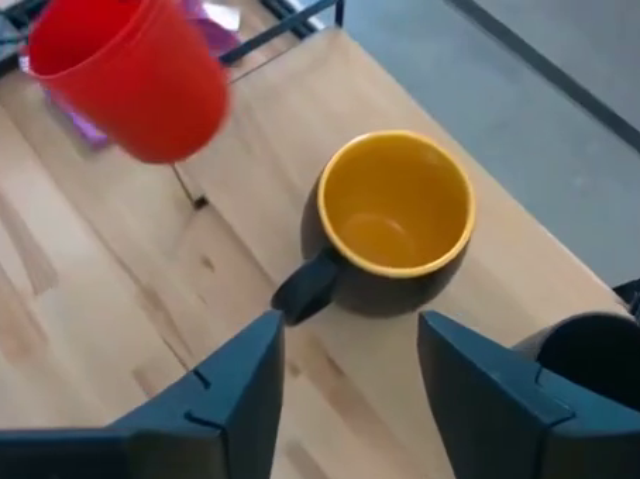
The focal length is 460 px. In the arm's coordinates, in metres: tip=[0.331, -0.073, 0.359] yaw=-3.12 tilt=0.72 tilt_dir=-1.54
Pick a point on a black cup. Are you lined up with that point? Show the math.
Black cup: at (611, 369)
Going straight down, the gripper lands at: (334, 406)
Offset right in the picture ~ 0.129 m
Offset up in the picture ~ 0.005 m
Picture right, in the arm's axes = (cos(yaw), sin(yaw)) = (cos(-3.12), sin(-3.12)) = (-1.000, -0.022)
Picture up, in the arm's axes = (-sin(yaw), cos(yaw)) = (0.022, -1.000)
Move = offset right * picture right + offset up * picture up = 0.129 * (-1.000, -0.022) + 0.005 * (0.022, -1.000) = (-0.129, -0.008) m
Target = tip + move = (0.331, -0.073) + (-0.129, -0.008) = (0.202, -0.081) m
Distance to move = sqrt((-0.129)**2 + (-0.008)**2) = 0.129 m
Lined up (within 0.02 m)? 0.129 >= 0.02, so no
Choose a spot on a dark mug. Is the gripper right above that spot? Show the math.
Dark mug: at (395, 219)
Going straight down, the gripper lands at: (334, 406)
Offset right in the picture ~ 0.043 m
Offset up in the picture ~ 0.125 m
Picture right, in the arm's axes = (cos(yaw), sin(yaw)) = (cos(-3.12), sin(-3.12)) = (-1.000, -0.022)
Picture up, in the arm's axes = (-sin(yaw), cos(yaw)) = (0.022, -1.000)
Move = offset right * picture right + offset up * picture up = 0.043 * (-1.000, -0.022) + 0.125 * (0.022, -1.000) = (-0.040, -0.126) m
Target = tip + move = (0.331, -0.073) + (-0.040, -0.126) = (0.291, -0.199) m
Distance to move = sqrt((-0.040)**2 + (-0.126)**2) = 0.132 m
Lined up (within 0.02 m)? 0.132 >= 0.02, so no
